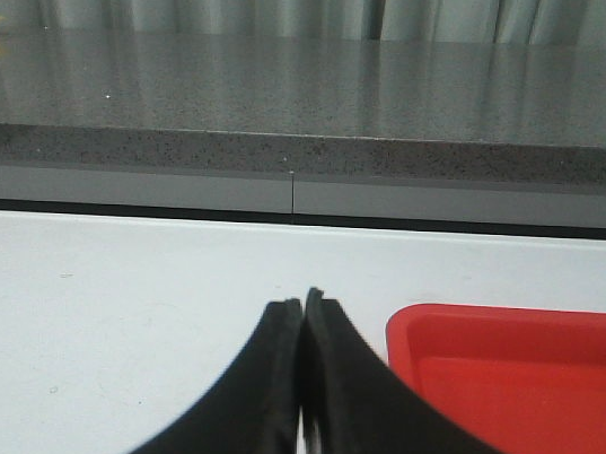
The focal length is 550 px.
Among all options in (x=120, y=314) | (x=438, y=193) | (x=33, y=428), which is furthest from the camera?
(x=438, y=193)

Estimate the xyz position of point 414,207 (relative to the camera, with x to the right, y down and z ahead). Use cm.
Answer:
(11.4, -2.0, 56.4)

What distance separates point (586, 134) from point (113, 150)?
46.6 cm

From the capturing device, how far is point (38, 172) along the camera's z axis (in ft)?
1.86

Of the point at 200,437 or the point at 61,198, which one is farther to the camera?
the point at 61,198

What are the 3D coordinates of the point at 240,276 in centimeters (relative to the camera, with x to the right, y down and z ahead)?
(-5.4, 4.3, 48.4)

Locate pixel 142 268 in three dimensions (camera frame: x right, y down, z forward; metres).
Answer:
(-0.142, 0.036, 0.492)

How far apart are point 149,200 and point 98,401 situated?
26.6 centimetres

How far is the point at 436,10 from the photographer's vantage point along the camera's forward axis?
1067 mm

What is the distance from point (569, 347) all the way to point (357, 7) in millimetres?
837

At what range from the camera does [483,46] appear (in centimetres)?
101.7

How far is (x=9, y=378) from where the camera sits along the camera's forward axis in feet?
1.21

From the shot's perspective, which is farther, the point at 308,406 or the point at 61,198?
the point at 61,198

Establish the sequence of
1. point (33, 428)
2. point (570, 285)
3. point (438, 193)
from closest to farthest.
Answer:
point (33, 428), point (570, 285), point (438, 193)

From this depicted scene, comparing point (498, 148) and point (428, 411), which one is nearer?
point (428, 411)

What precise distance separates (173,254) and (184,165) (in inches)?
3.70

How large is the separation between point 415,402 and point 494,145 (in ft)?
1.56

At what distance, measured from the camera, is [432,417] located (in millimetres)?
75

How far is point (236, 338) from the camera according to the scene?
0.41 meters

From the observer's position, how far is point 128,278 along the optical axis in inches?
18.75

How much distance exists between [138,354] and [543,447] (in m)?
0.27

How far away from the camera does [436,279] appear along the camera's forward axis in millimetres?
486

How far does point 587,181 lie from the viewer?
526mm
